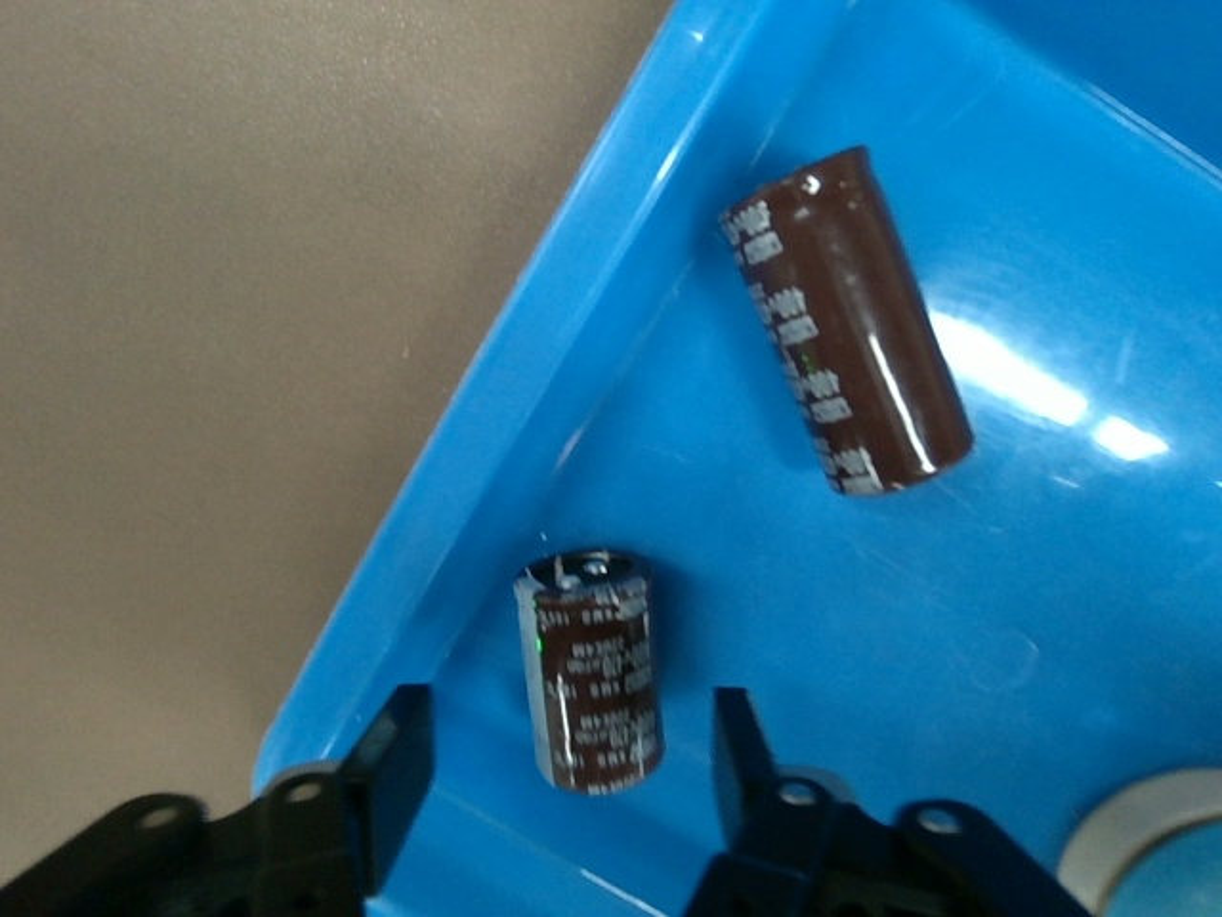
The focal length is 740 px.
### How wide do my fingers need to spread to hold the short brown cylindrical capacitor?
The short brown cylindrical capacitor: about 1.1 inches.

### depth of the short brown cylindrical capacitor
Its depth is about 6.0 inches.

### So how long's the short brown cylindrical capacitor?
Somewhere around 2.0 inches.

